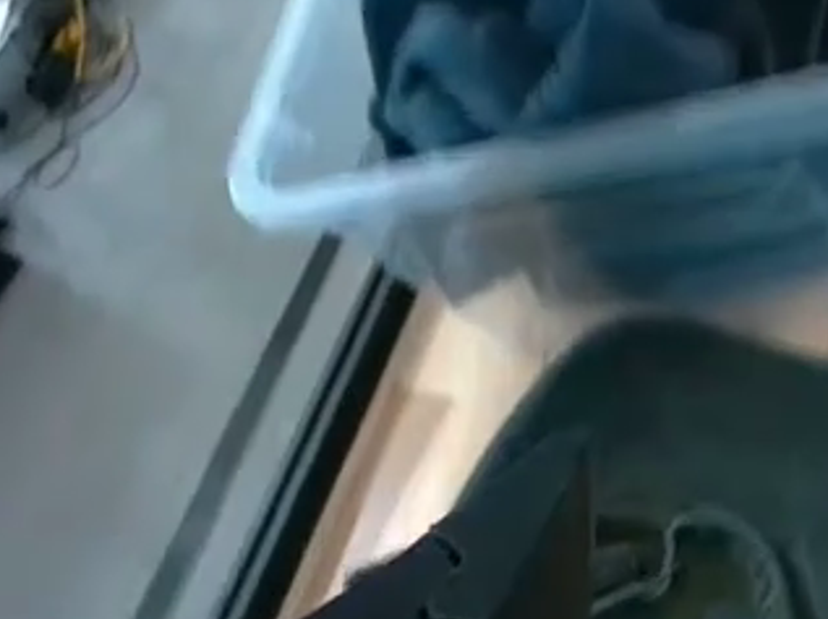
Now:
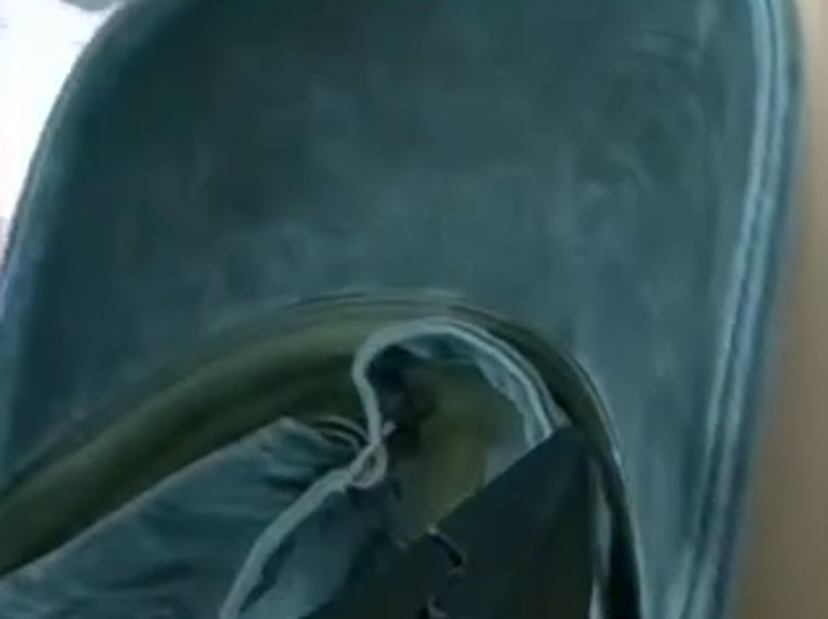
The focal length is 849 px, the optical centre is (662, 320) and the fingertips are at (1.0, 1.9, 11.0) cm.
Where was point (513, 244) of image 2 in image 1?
[762, 492]
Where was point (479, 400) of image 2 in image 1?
[718, 570]
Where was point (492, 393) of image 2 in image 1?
[731, 565]
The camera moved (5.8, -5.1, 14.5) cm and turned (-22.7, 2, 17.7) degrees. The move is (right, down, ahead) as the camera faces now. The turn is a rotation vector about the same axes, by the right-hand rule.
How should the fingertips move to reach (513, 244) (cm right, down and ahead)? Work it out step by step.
In image 1: (762, 492)
Lens distortion: small
Corrected for the turn = (762, 492) rotated by (22.7, -2, -17.7) degrees = (728, 122)
Shift in x = 728 - 513 = 215 px
Pixels from centre = 728 - 662 = 66 px
Depth = (focal length * move right - pixels from centre * move ahead) / shift = (849 * 5.8 - 66 * 14.5) / 215 = (4924.2 - 957) / 215 = 3967.2 / 215 = 18.5 cm
Right of the camera = (x - centre x) * depth / focal length = (513 - 662) * 18.5 / 849 = -3.2 cm
Down from the camera = (y - centre y) * depth / focal length = (244 - 320) * 18.5 / 849 = -1.7 cm
Offset = (right, down, depth) - fingertips = (-3.2, -1.7, 18.5) - (1.0, 1.9, 11.0) = (-4.2, -3.6, 7.5) cm
Between the fingers? no
